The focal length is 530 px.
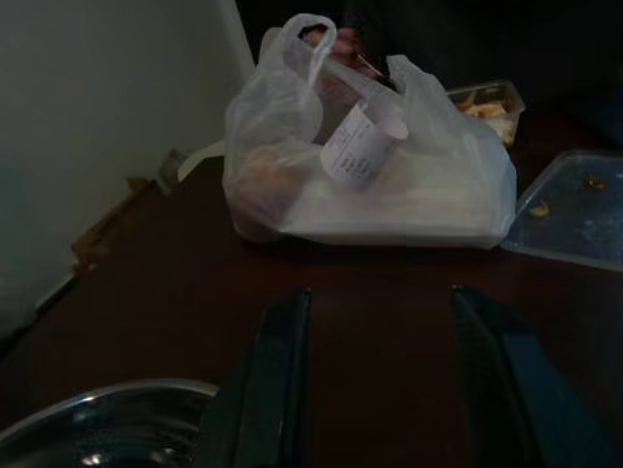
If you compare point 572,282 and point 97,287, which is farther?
point 97,287

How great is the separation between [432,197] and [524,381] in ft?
1.014

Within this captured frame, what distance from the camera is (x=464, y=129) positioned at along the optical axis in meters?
0.388

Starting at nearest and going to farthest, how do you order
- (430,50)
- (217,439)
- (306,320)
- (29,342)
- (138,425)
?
(217,439), (306,320), (138,425), (29,342), (430,50)

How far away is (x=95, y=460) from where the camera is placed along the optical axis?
0.912 ft

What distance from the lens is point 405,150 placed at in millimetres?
379

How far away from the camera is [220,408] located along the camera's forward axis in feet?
0.240

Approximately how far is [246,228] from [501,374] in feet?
1.302

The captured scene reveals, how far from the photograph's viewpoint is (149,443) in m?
0.278

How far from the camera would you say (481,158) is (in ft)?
1.232

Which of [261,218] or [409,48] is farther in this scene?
[409,48]

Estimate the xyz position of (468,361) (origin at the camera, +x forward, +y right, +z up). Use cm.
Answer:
(8.8, 2.6, -2.1)

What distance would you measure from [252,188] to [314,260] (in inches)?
3.01

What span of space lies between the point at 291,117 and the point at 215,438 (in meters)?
0.415

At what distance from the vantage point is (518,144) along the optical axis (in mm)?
523

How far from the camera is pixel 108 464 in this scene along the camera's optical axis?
0.277 meters

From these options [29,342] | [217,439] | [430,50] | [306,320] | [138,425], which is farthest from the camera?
[430,50]

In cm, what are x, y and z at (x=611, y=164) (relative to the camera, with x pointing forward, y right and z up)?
(43.4, 24.9, 5.7)

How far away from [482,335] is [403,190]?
304 mm

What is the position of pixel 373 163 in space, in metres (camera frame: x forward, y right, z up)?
(0.373, 0.043, 0.050)

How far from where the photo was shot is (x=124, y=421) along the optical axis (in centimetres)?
28.1

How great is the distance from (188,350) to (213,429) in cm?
30.8

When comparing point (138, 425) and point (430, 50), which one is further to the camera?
point (430, 50)
